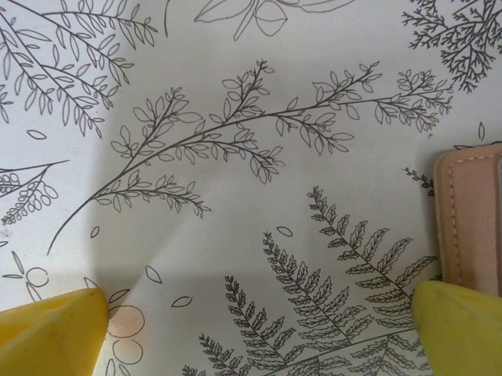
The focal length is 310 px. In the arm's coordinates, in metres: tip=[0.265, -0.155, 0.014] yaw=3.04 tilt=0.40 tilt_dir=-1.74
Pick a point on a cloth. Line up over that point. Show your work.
Cloth: at (235, 78)
Spot straight below the gripper: (259, 298)
Gap right in the picture ≈ -0.006 m
Gap up in the picture ≈ 0.067 m
Picture right, in the arm's axes = (cos(yaw), sin(yaw)) = (cos(3.04), sin(3.04)) = (-0.995, 0.101)
Picture up, in the arm's axes = (-sin(yaw), cos(yaw)) = (-0.101, -0.995)
Move = gap right * picture right + gap up * picture up = -0.006 * (-0.995, 0.101) + 0.067 * (-0.101, -0.995) = (-0.001, -0.067) m
Target = tip + move = (0.265, -0.155) + (-0.001, -0.067) = (0.264, -0.222) m
Length of the move = sqrt((-0.001)^2 + (-0.067)^2) = 0.067 m
Already lined up (within 0.02 m)? 0.067 >= 0.02, so no
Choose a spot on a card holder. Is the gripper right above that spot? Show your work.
Card holder: at (471, 211)
Spot straight below the gripper: (259, 298)
Gap right in the picture ≈ 0.061 m
Gap up in the picture ≈ 0.027 m
Picture right, in the arm's axes = (cos(yaw), sin(yaw)) = (cos(3.04), sin(3.04)) = (-0.995, 0.101)
Picture up, in the arm's axes = (-sin(yaw), cos(yaw)) = (-0.101, -0.995)
Move = gap right * picture right + gap up * picture up = 0.061 * (-0.995, 0.101) + 0.027 * (-0.101, -0.995) = (-0.063, -0.021) m
Target = tip + move = (0.265, -0.155) + (-0.063, -0.021) = (0.202, -0.176) m
Length of the move = sqrt((-0.063)^2 + (-0.021)^2) = 0.066 m
Lined up (within 0.02 m)? 0.066 >= 0.02, so no
